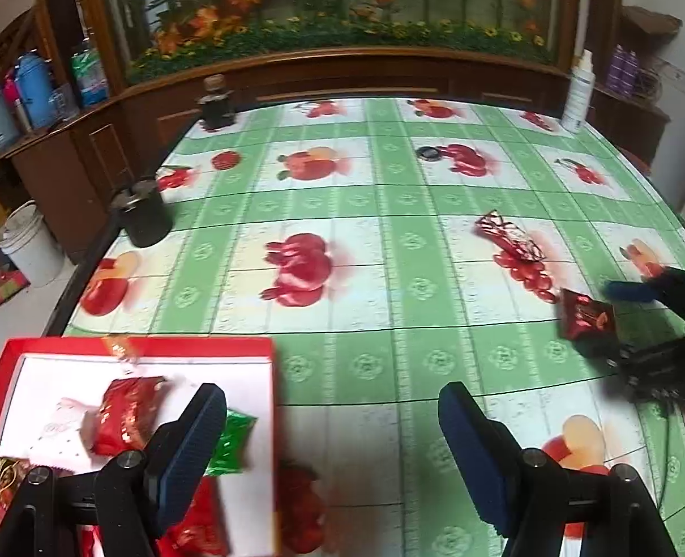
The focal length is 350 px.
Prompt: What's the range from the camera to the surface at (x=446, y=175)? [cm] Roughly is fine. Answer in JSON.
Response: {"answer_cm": 40}

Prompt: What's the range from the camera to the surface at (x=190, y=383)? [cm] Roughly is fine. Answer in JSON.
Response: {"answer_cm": 22}

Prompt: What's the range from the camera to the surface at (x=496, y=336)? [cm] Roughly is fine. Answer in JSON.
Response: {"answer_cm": 25}

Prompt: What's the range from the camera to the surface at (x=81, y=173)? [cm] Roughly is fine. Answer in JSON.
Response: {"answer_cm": 108}

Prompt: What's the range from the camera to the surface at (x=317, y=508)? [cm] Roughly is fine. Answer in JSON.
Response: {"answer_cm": 17}

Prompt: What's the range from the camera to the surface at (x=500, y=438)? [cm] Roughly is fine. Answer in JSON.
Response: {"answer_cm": 8}

